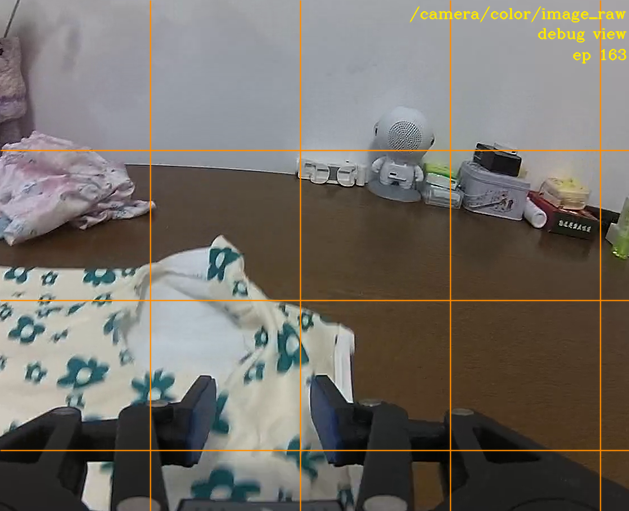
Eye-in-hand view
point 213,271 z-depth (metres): 0.286
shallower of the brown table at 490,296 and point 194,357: point 194,357
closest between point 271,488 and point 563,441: point 271,488
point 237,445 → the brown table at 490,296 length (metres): 0.288
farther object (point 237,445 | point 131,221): point 131,221
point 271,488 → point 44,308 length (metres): 0.220
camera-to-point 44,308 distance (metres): 0.267
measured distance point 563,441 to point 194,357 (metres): 0.253
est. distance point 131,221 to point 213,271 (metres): 0.210
